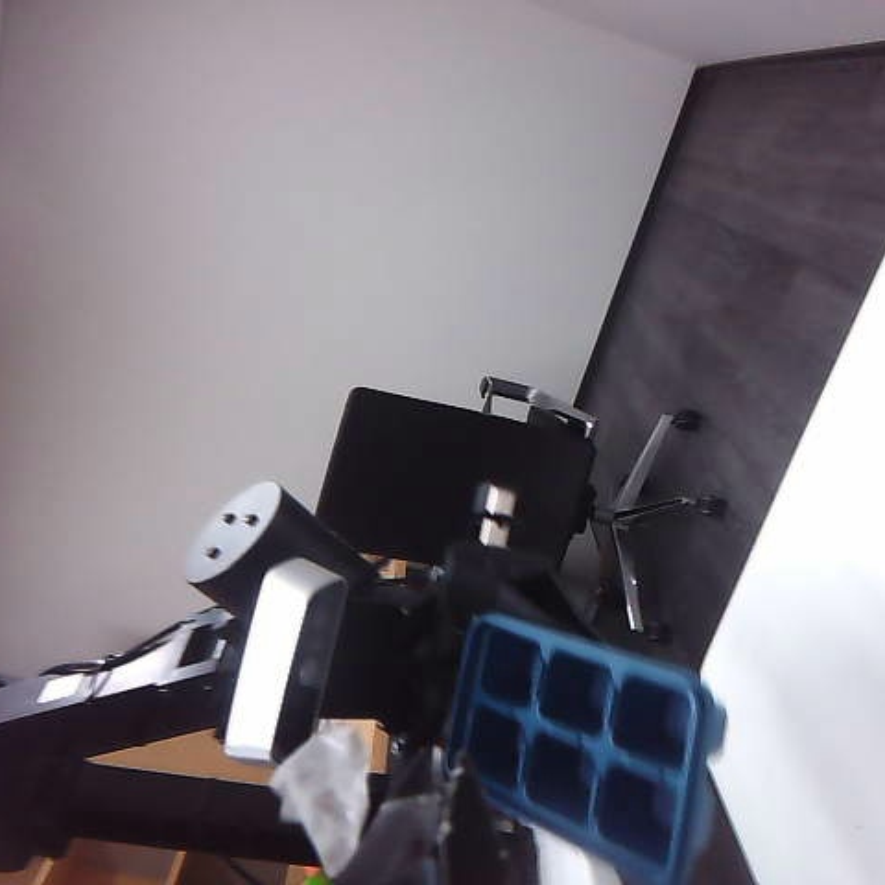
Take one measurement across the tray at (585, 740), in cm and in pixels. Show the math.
Physical span ≈ 6.7 cm
Opposite edges: (555, 836), (613, 648)
Span in pixels = sqrt((613 - 555)^2 + (836 - 648)^2) = 197 px
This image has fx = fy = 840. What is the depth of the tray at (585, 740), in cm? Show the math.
Distance = focal length * physical span / span in pixels = 840 * 6.7 / 197 = 28.6 cm
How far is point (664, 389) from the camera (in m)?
2.837
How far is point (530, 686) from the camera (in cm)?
32.0
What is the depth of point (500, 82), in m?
3.266
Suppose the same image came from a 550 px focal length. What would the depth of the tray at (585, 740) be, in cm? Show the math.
Distance = focal length * physical span / span in pixels = 550 * 6.7 / 197 = 18.7 cm
